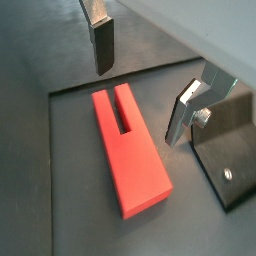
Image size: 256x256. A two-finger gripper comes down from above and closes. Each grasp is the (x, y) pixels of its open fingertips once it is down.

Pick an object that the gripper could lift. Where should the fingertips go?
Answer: [[97, 154], [150, 133]]

